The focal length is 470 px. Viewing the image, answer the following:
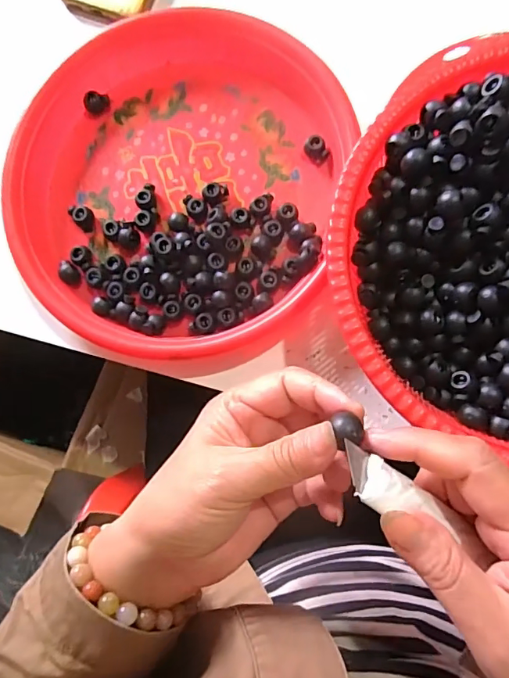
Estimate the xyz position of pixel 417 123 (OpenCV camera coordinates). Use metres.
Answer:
(0.092, -0.121, 0.272)

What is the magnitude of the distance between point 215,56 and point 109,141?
0.105 metres

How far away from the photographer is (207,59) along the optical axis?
0.376 meters

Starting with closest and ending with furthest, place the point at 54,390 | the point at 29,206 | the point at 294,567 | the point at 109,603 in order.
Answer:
the point at 109,603
the point at 294,567
the point at 29,206
the point at 54,390

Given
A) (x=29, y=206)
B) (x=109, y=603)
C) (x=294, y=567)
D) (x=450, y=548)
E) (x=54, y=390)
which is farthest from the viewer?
(x=54, y=390)

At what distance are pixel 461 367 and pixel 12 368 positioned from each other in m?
0.588

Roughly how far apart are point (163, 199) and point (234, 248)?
0.070 metres

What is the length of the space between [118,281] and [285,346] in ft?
0.430

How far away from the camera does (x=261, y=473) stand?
196mm

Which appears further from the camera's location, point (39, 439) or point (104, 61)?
point (39, 439)

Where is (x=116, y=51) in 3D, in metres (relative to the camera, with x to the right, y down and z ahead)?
(-0.106, -0.222, 0.377)

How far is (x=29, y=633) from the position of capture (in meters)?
0.226

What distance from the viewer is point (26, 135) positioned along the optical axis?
0.357m

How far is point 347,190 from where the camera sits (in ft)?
0.872

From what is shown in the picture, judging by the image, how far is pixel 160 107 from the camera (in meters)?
0.376

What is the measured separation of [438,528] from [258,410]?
0.092m

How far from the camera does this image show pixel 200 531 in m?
0.201

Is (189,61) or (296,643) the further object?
(189,61)

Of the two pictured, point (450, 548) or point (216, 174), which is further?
point (216, 174)

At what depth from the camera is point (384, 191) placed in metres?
0.276

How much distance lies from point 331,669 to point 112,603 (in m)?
0.106

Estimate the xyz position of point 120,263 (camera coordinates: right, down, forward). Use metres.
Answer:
(-0.097, -0.055, 0.345)

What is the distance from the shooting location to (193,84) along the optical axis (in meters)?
0.376
